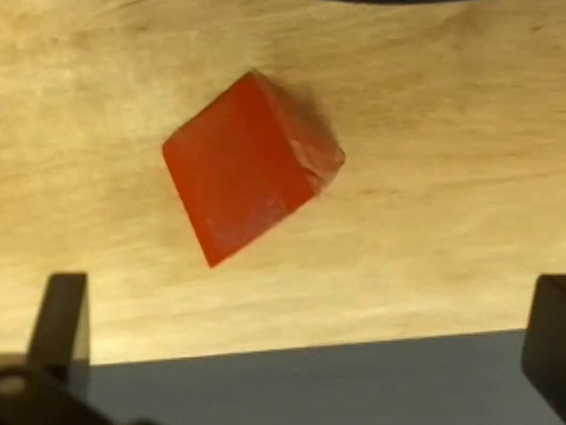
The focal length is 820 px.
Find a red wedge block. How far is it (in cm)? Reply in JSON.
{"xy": [238, 168], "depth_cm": 23.7}
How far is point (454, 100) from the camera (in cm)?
24.8
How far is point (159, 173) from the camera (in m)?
0.270
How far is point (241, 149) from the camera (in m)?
0.238
